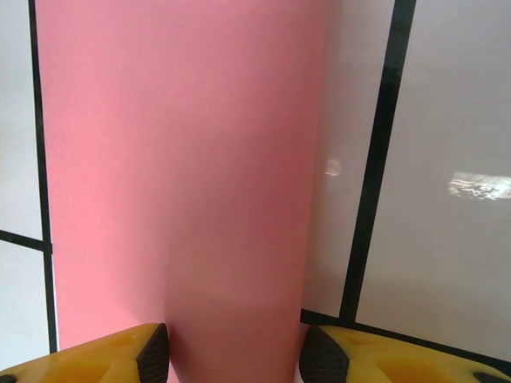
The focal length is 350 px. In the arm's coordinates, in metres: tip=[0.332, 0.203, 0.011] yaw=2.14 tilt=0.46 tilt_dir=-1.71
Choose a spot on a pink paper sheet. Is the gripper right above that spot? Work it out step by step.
Pink paper sheet: at (180, 104)
Going straight down, the gripper lands at: (241, 339)
Error right in the picture ≈ -0.012 m
Error up in the picture ≈ 0.061 m
Picture right, in the arm's axes = (cos(yaw), sin(yaw)) = (cos(2.14), sin(2.14)) = (-0.539, 0.842)
Picture up, in the arm's axes = (-sin(yaw), cos(yaw)) = (-0.842, -0.539)
Move = error right × picture right + error up × picture up = -0.012 × (-0.539, 0.842) + 0.061 × (-0.842, -0.539) = (-0.045, -0.043) m
New position = tip + move = (0.332, 0.203) + (-0.045, -0.043) = (0.287, 0.160) m
Distance to move = √((-0.045)² + (-0.043)²) = 0.062 m
Lined up (within 0.02 m)? 0.062 ≥ 0.02, so no
